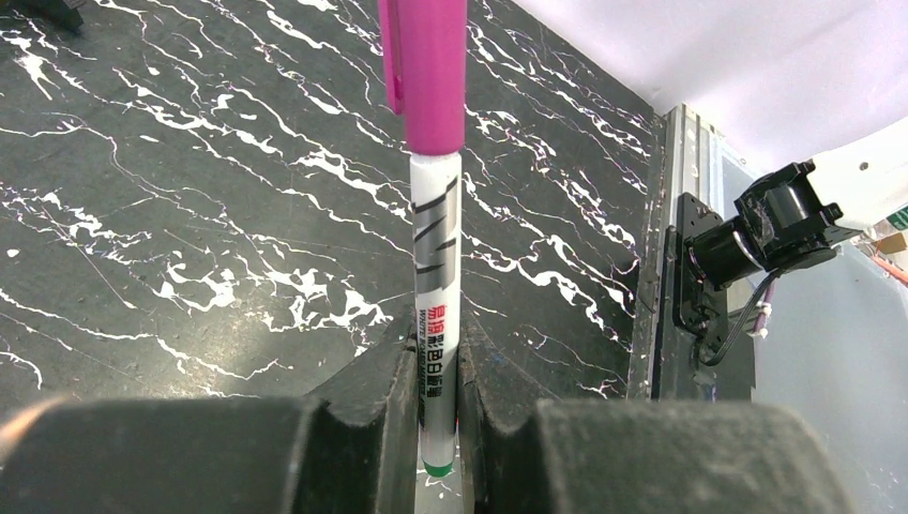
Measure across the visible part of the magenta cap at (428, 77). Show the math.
Actual size ≈ 1.4 cm
Endpoints: (386, 77), (465, 77)
Size in the image = 465 − 386 = 79 px
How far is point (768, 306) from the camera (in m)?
0.546
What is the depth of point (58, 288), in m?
0.243
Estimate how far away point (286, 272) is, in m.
0.304
